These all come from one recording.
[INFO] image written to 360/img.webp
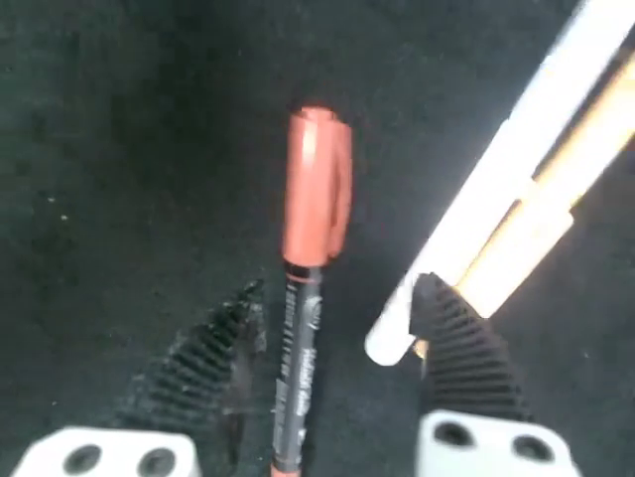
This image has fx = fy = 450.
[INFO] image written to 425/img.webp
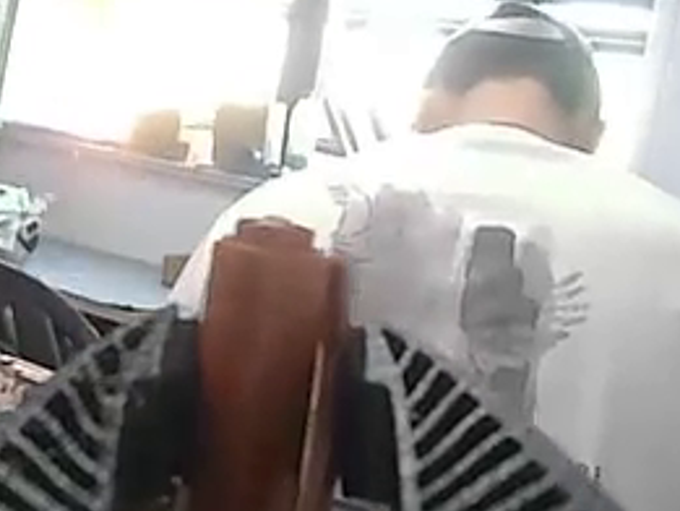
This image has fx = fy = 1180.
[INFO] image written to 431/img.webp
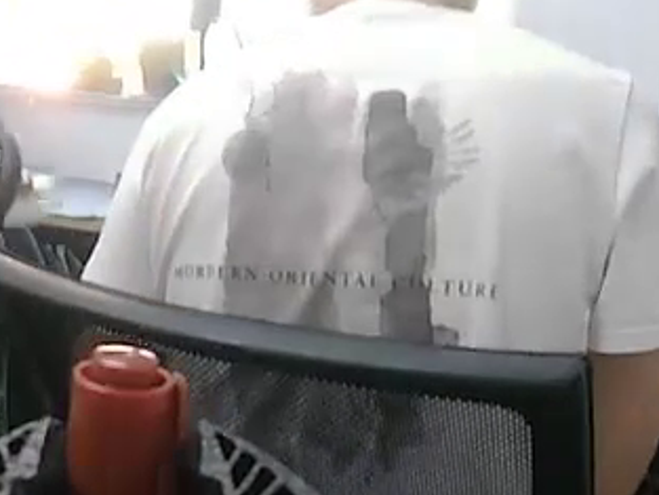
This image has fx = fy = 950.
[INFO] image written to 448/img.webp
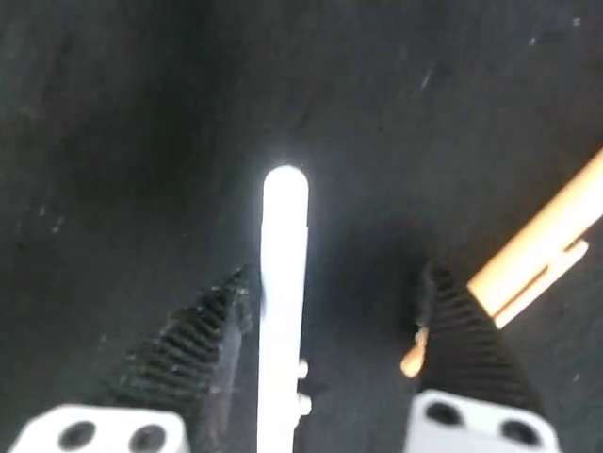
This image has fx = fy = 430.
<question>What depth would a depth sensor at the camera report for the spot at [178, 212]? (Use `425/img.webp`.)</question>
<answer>263.6 cm.</answer>
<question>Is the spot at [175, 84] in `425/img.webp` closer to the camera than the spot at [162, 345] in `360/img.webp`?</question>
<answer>No.</answer>
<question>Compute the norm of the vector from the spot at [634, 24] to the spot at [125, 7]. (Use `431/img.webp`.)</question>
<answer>126.3 cm.</answer>
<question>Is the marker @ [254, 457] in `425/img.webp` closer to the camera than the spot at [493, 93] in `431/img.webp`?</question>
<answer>Yes.</answer>
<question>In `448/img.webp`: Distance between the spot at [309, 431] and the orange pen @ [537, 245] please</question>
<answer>9.8 cm.</answer>
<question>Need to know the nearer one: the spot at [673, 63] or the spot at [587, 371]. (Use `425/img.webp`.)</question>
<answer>The spot at [587, 371].</answer>
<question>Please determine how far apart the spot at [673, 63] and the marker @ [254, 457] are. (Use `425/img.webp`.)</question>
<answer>204.6 cm.</answer>
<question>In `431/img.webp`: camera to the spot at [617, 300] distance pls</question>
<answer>82.2 cm.</answer>
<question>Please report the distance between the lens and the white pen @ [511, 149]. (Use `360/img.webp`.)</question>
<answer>11.9 cm.</answer>
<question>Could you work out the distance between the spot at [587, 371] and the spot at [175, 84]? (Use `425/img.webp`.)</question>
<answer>200.7 cm.</answer>
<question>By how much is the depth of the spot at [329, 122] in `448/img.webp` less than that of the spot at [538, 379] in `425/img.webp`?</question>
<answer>70.9 cm.</answer>
